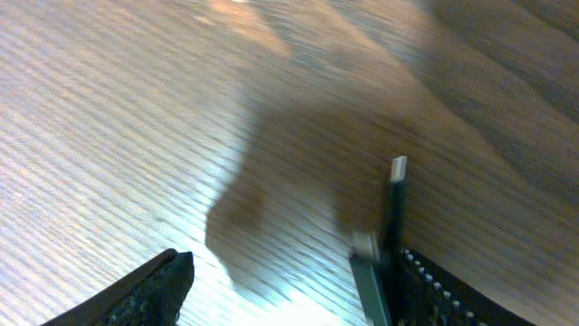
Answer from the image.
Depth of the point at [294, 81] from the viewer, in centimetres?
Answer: about 9.4 centimetres
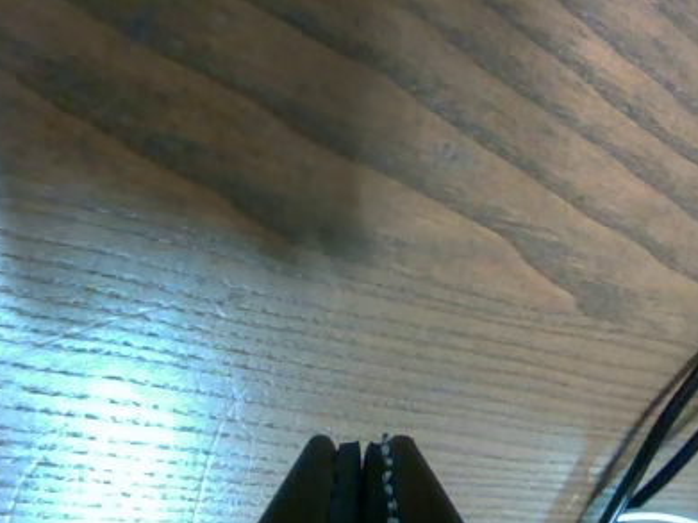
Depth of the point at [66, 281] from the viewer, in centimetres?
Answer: about 10.5 centimetres
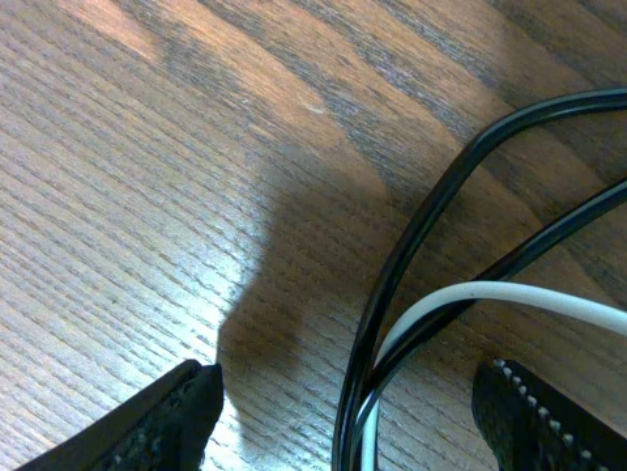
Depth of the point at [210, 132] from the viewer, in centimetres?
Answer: about 9.9 centimetres
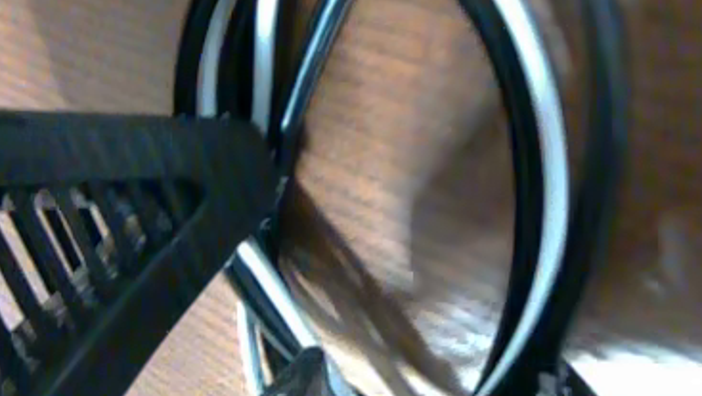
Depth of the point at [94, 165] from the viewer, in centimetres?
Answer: about 8.6 centimetres
